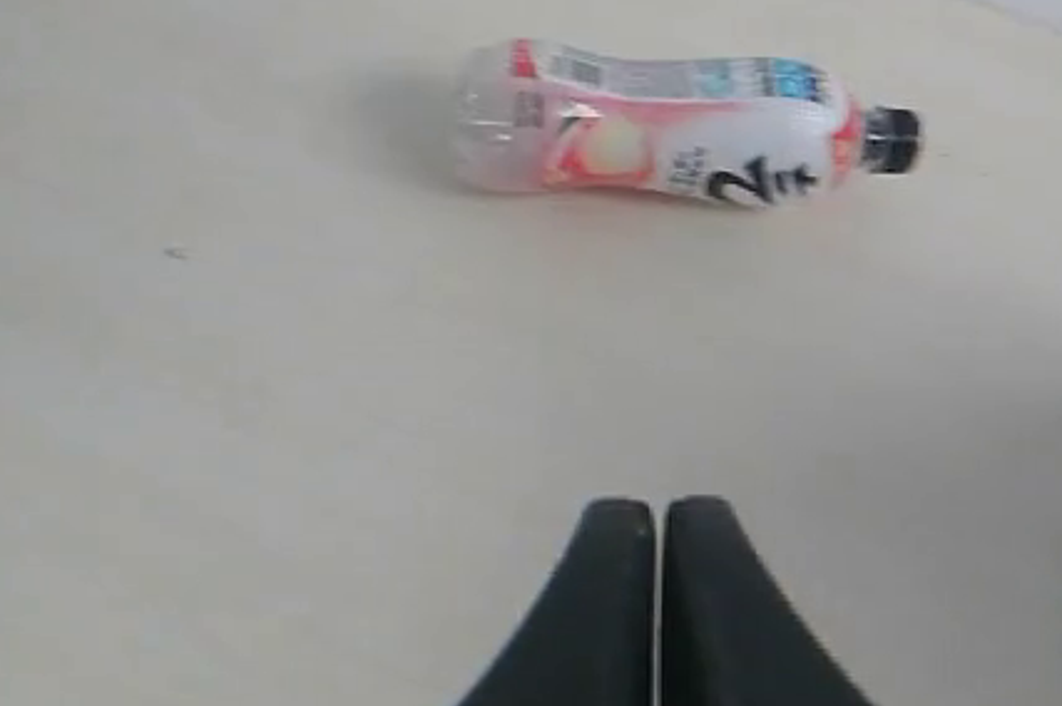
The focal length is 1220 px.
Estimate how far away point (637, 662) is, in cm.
9.0
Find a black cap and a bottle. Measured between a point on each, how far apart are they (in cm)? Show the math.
Black cap: at (896, 147), depth ≈ 55.6 cm
Bottle: at (724, 132), depth ≈ 52.1 cm
Difference across the image ≈ 8.0 cm
Depth difference = 55.6 - 52.1 = 3.5 cm
Straight-line distance = sqrt(difference across the image^2 + depth difference^2) = sqrt(8.0^2 + 3.5^2) = 8.7 cm
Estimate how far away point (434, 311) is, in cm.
49.8
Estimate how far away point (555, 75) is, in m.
0.51
